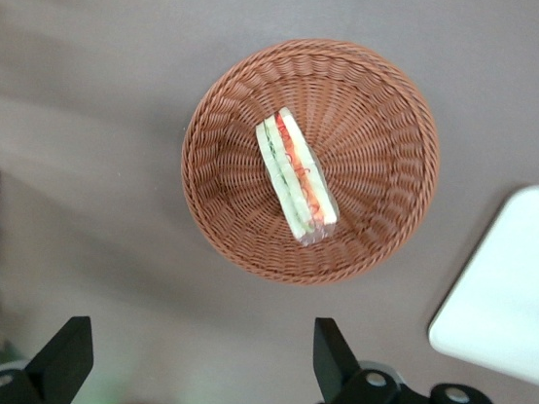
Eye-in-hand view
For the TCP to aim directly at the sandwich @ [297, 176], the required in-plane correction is 3in to the right and 2in up.
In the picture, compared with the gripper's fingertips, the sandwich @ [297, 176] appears higher.
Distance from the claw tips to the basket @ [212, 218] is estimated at 13in.
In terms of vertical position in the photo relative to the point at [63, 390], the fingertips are further up.
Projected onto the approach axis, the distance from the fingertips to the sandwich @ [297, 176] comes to 10in.
